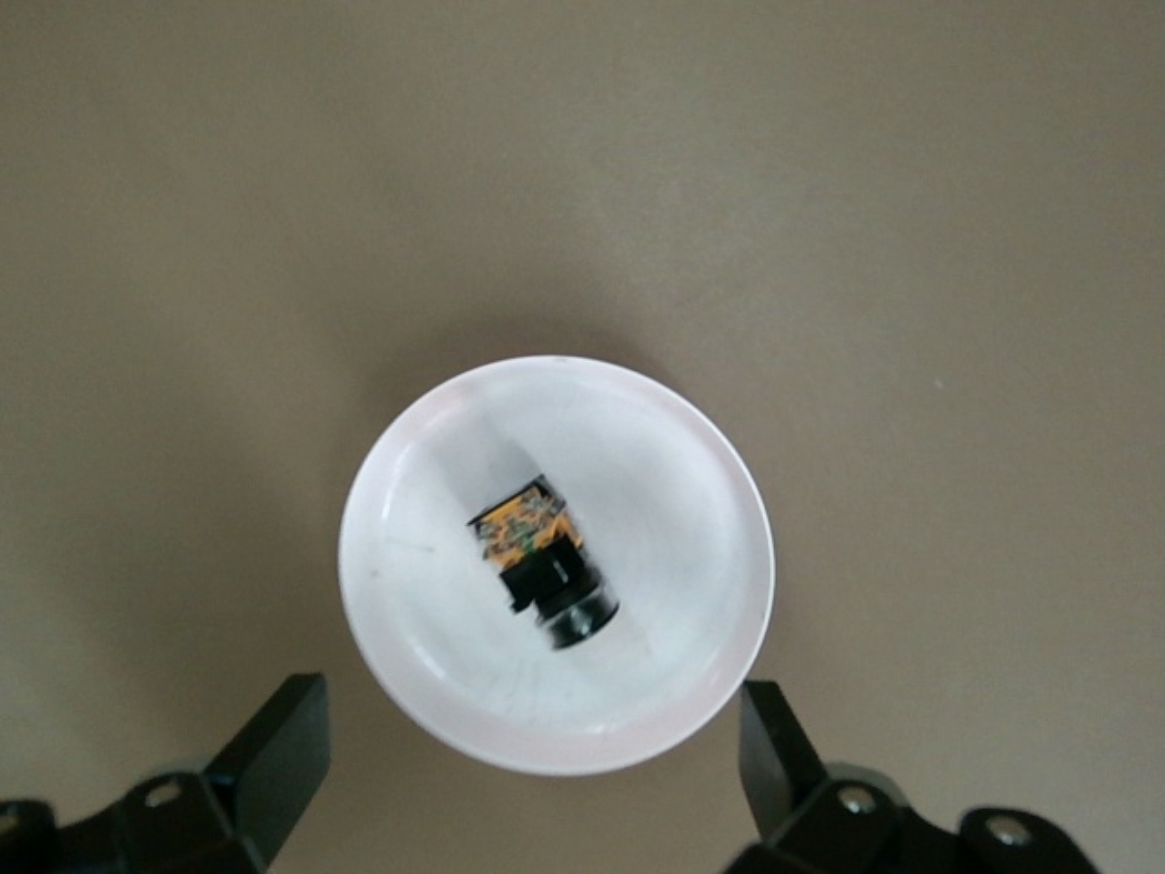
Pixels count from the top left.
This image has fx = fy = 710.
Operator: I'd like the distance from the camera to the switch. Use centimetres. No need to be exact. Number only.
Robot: 28
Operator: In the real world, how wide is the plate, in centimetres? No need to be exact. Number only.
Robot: 18
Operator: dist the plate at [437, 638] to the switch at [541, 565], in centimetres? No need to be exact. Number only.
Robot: 7
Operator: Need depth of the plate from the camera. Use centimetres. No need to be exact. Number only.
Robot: 31
